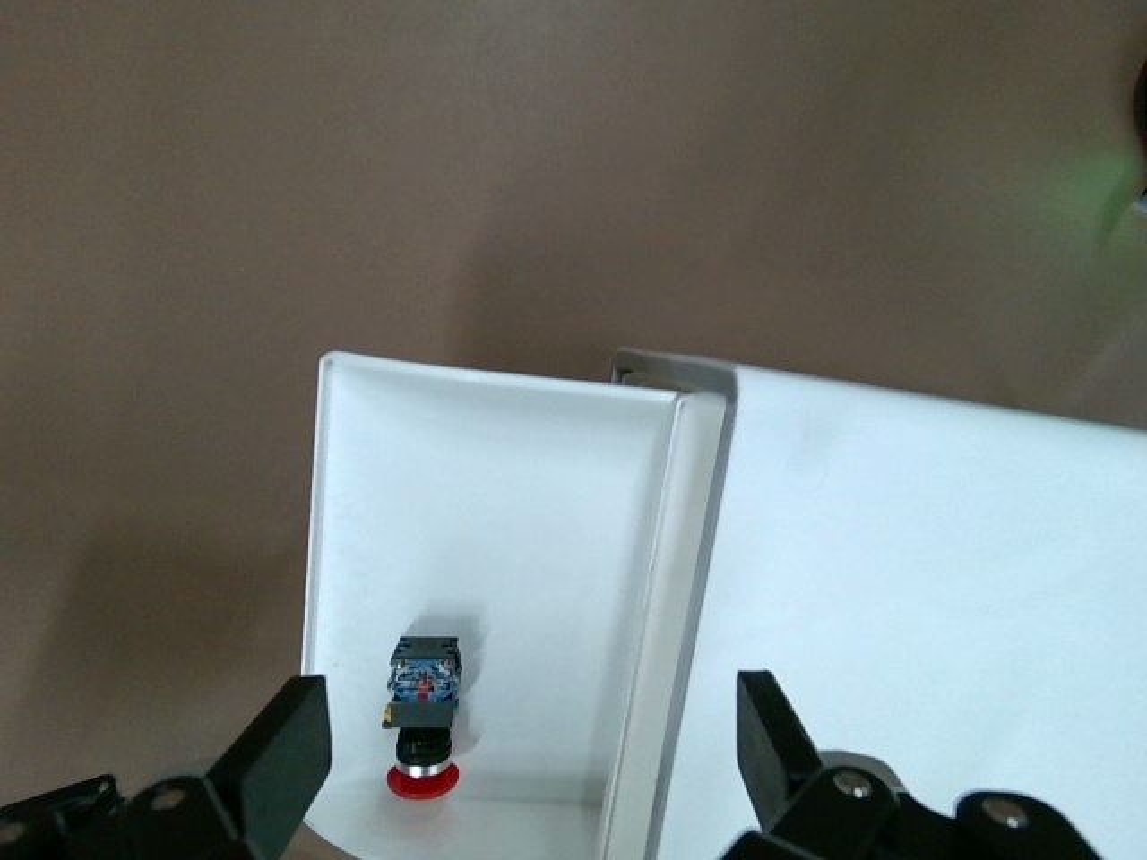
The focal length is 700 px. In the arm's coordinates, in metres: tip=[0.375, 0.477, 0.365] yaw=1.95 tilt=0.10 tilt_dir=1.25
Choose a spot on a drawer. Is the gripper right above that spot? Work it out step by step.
Drawer: at (520, 538)
Spot straight below the gripper: (523, 471)
Error right in the picture: about -0.003 m
Error up in the picture: about -0.038 m
Picture right, in the arm's axes = (cos(yaw), sin(yaw)) = (cos(1.95), sin(1.95)) = (-0.370, 0.929)
Picture up, in the arm's axes = (-sin(yaw), cos(yaw)) = (-0.929, -0.370)
Move = error right * picture right + error up * picture up = -0.003 * (-0.370, 0.929) + (-0.038) * (-0.929, -0.370) = (0.036, 0.011) m
Target = tip + move = (0.375, 0.477) + (0.036, 0.011) = (0.411, 0.488) m
Length of the move = sqrt(0.036^2 + 0.011^2) = 0.038 m
Lined up (within 0.02 m)? 0.038 >= 0.02, so no
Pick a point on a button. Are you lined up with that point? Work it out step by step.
Button: at (418, 708)
Spot straight below the gripper: (523, 471)
Error right in the picture: about -0.059 m
Error up in the picture: about -0.119 m
Picture right, in the arm's axes = (cos(yaw), sin(yaw)) = (cos(1.95), sin(1.95)) = (-0.370, 0.929)
Picture up, in the arm's axes = (-sin(yaw), cos(yaw)) = (-0.929, -0.370)
Move = error right * picture right + error up * picture up = -0.059 * (-0.370, 0.929) + (-0.119) * (-0.929, -0.370) = (0.132, -0.011) m
Target = tip + move = (0.375, 0.477) + (0.132, -0.011) = (0.507, 0.466) m
Length of the move = sqrt(0.132^2 + (-0.011)^2) = 0.132 m
Lined up (within 0.02 m)? 0.132 >= 0.02, so no
